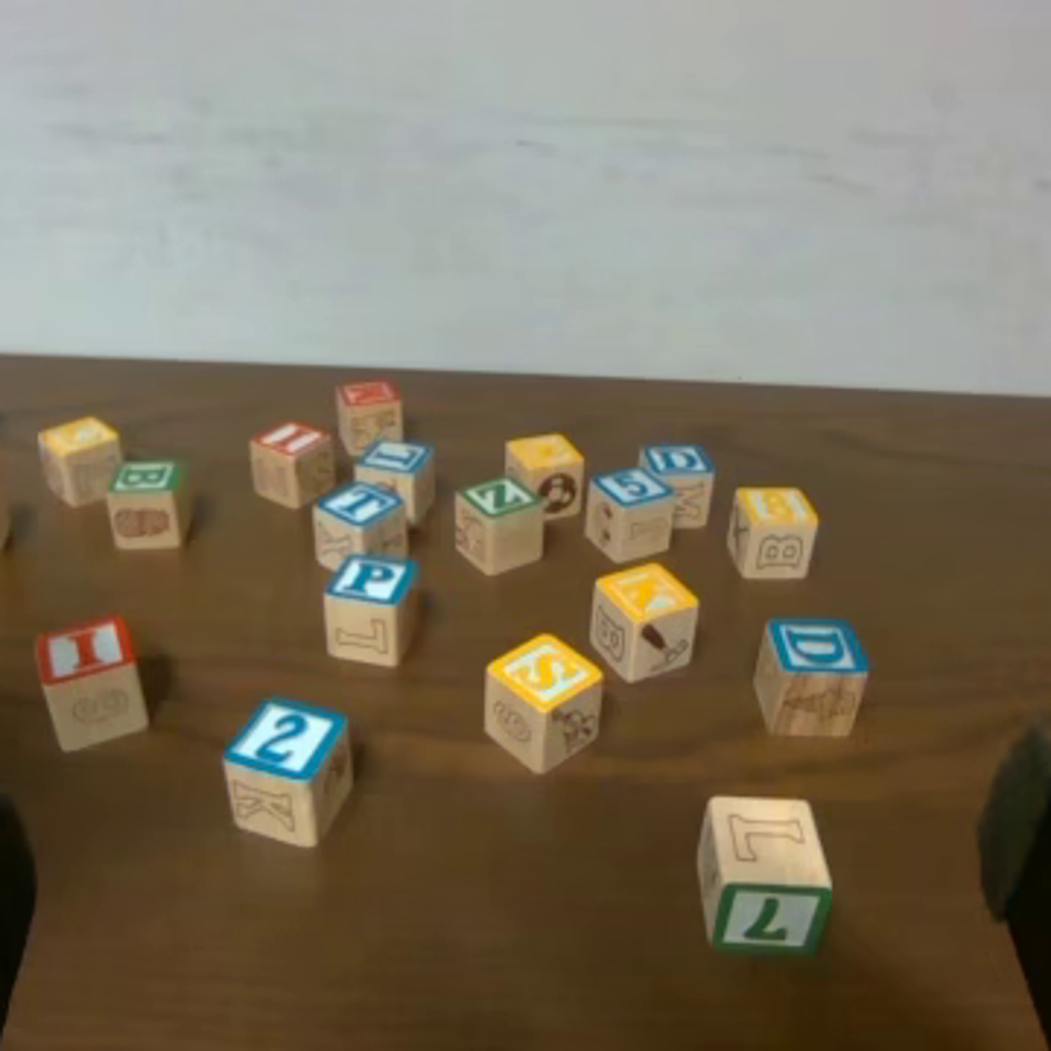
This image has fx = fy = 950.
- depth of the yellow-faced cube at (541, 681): 31.2 cm.
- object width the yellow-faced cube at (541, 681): 4.5 cm.
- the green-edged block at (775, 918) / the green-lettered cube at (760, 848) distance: 2.0 cm.
